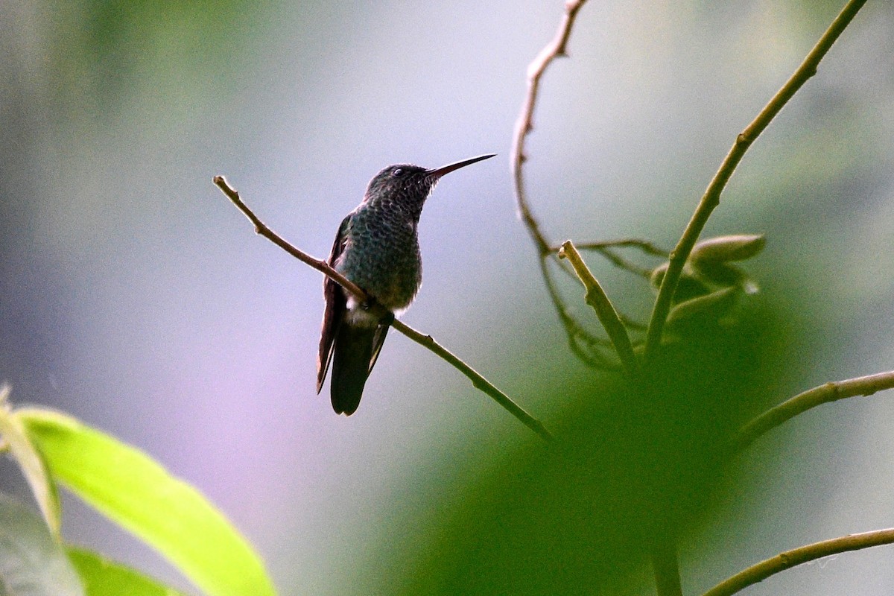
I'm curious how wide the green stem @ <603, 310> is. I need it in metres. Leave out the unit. 0.005
